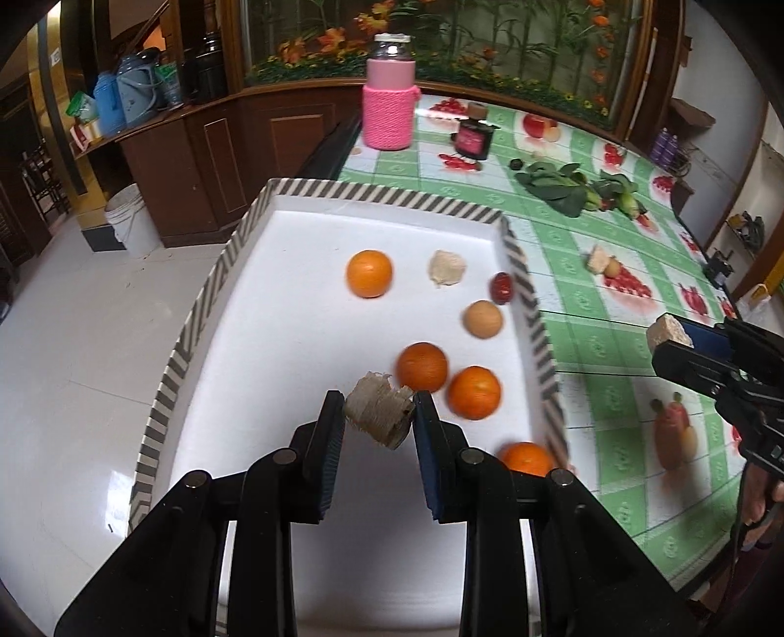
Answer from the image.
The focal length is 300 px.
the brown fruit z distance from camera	19.6 centimeters
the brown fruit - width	2.8 centimeters
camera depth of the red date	22.3 centimeters
